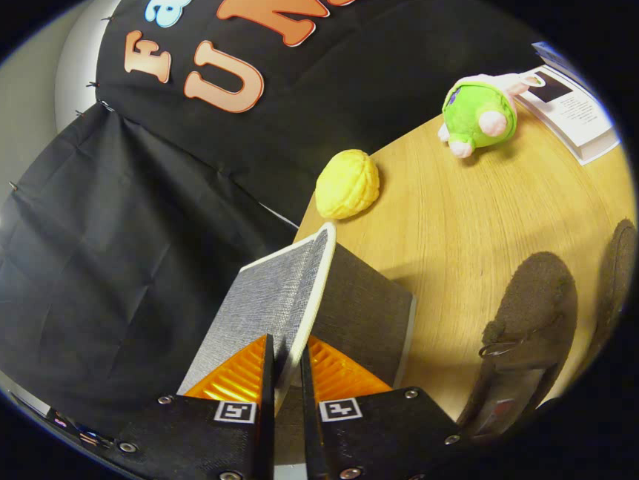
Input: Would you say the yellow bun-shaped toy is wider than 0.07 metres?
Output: yep
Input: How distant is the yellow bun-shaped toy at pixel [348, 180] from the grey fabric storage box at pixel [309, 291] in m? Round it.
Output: 0.35 metres
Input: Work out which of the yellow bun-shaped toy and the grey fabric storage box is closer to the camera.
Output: the grey fabric storage box
